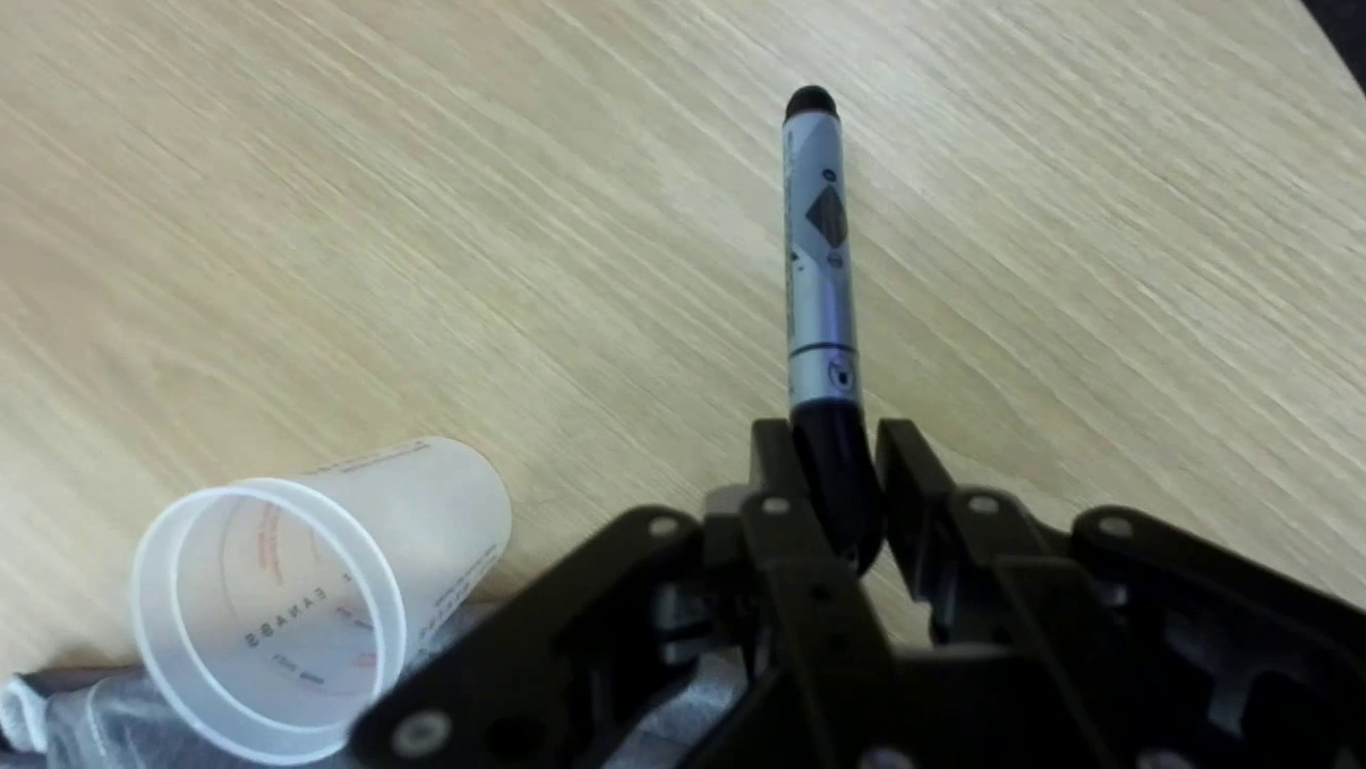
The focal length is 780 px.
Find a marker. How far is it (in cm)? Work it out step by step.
Pixel: (823, 382)
Edges: (787, 334), (854, 326)
Size in pixels = √((854 − 787)² + (334 − 326)²) = 67 px
Actual size ≈ 1.5 cm
Distance from the camera = focal length × actual size / size in pixels = 780 × 1.5 / 67 = 17.5 cm
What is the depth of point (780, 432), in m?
0.159
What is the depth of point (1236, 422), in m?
0.270
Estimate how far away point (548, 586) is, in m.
0.106
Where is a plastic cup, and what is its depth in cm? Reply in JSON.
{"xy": [305, 573], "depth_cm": 31.6}
